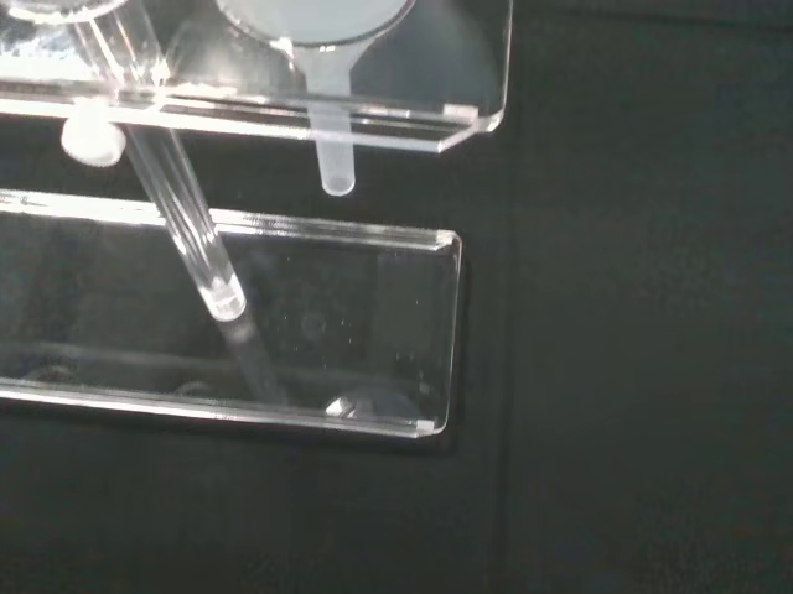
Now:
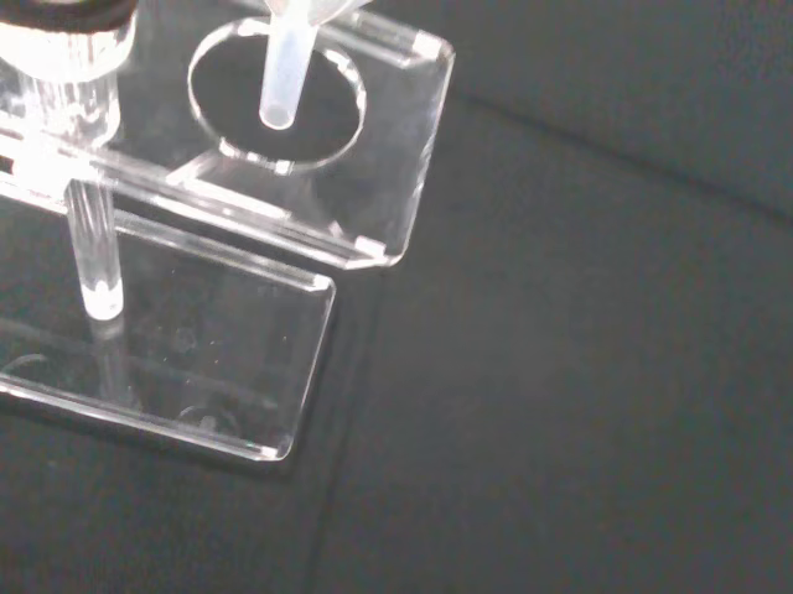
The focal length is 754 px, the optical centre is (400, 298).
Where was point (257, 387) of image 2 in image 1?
[398, 360]
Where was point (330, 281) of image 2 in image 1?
[453, 234]
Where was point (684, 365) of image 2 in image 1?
out of view
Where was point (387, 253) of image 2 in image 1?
[482, 114]
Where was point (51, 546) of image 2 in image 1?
[222, 559]
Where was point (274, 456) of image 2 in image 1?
[432, 428]
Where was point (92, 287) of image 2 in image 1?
[209, 286]
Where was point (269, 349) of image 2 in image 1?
[403, 318]
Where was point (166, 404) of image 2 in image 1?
[309, 394]
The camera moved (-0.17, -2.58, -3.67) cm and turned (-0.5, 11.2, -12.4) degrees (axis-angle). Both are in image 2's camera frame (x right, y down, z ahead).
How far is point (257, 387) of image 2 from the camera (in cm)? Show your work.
Match in image 1: (398, 360)
Lens distortion: small
Without the rotation = (398, 360) rotated by (0.5, -11.2, 12.4) degrees = (237, 337)
Parallax in y = 337 - 387 = -50 px
Pixels from centre = 337 - 298 = 39 px
Depth = (focal length * move down - pixels from centre * move ahead) / parallax = (754 * (-2.58) - 39 * (-3.67)) / (-50) = (-1945.32 - (-143.13)) / (-50) = -1802.19 / (-50) = 36.0 cm
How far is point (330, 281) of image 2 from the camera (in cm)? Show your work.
Match in image 1: (453, 234)
Lens distortion: small
Without the rotation = (453, 234) rotated by (0.5, -11.2, 12.4) degrees = (320, 224)
Parallax in y = 224 - 281 = -57 px
Pixels from centre = 224 - 298 = -74 px
Depth = (focal length * move down - pixels from centre * move ahead) / parallax = (754 * (-2.58) - (-74) * (-3.67)) / (-57) = (-1945.32 - 271.58) / (-57) = -2216.9 / (-57) = 38.9 cm
